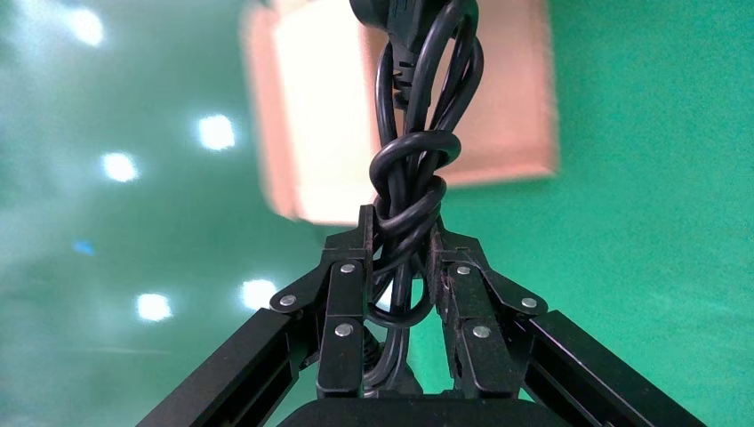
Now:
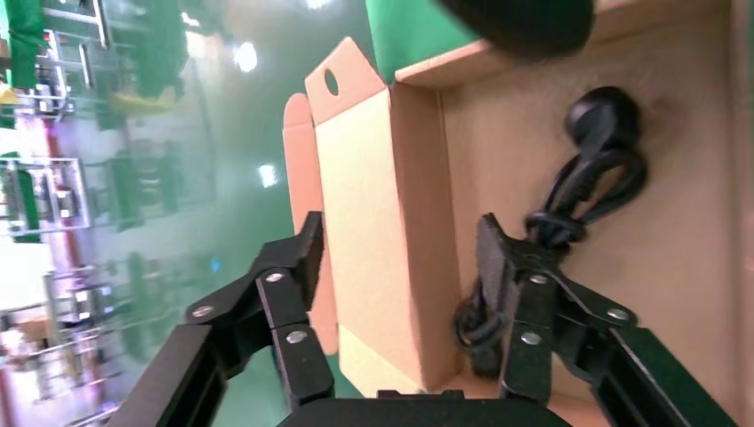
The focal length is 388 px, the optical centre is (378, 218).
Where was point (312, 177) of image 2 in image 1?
[273, 63]
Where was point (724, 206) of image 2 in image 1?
[541, 45]
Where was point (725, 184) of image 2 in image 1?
[541, 34]
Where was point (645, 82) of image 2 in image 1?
out of view
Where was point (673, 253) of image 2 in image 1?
[520, 74]
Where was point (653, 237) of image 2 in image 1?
[511, 67]
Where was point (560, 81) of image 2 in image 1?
out of view
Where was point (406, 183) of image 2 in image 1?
[369, 44]
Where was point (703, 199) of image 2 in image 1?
[532, 43]
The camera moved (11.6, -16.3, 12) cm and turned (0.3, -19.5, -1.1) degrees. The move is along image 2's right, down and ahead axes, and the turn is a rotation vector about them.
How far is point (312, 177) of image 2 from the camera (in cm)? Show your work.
Match in image 1: (273, 63)
Lens distortion: small
With the camera's turn undone = (273, 63) rotated by (-0.3, 19.5, 1.1) degrees = (410, 69)
Shift in y = 69 - 177 = -108 px
Pixels from centre = 69 - 218 = -149 px
Depth = (focal length · move down - pixels from centre · move ahead) / shift = (388 · (-16.3) - (-149) · 12) / (-108) = (-6324.4 - (-1788)) / (-108) = -4536.4 / (-108) = 42.0 cm
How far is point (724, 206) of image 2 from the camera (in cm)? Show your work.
Match in image 1: (541, 45)
Lens distortion: small
With the camera's turn undone = (541, 45) rotated by (-0.3, 19.5, 1.1) degrees = (735, 10)
Shift in y = 10 - 206 = -196 px
Pixels from centre = 10 - 218 = -208 px
Depth = (focal length · move down - pixels from centre · move ahead) / shift = (388 · (-16.3) - (-208) · 12) / (-196) = (-6324.4 - (-2496)) / (-196) = -3828.4 / (-196) = 19.5 cm
